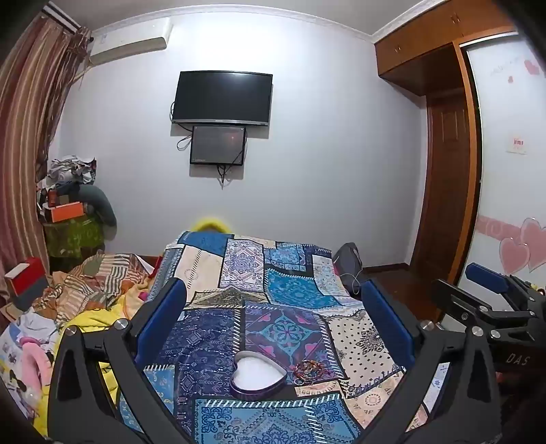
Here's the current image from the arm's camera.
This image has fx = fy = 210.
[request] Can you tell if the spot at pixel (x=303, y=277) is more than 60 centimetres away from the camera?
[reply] Yes.
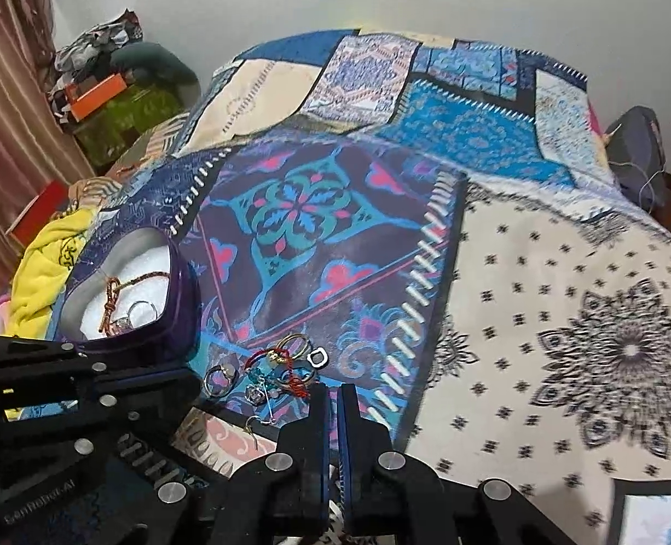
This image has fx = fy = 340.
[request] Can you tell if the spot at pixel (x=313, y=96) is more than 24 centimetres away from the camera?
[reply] Yes.
